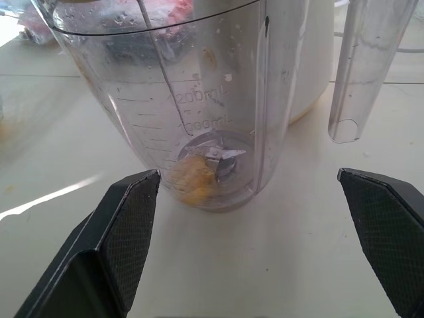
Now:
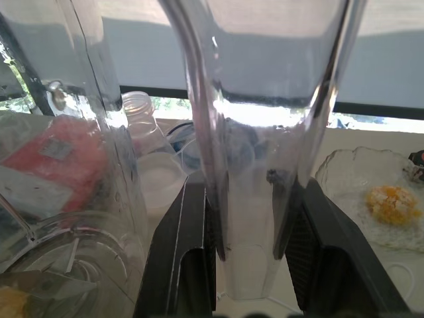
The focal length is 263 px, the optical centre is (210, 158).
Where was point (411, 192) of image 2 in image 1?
out of view
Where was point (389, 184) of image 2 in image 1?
out of view
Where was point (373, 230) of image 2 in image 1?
out of view
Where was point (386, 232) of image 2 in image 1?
out of view
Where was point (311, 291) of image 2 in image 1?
on the gripper
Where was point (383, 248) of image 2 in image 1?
out of view
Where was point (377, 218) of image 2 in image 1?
out of view
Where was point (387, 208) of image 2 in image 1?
out of view
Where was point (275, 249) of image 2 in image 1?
on the gripper
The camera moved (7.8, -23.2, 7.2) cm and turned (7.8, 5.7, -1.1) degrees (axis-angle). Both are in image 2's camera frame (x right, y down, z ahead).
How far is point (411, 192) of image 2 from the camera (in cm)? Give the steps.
Match in image 1: out of view, so can't triangulate
Depth ≈ 34.8 cm
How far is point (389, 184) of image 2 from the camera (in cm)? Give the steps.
Match in image 1: out of view, so can't triangulate
Depth ≈ 36.3 cm
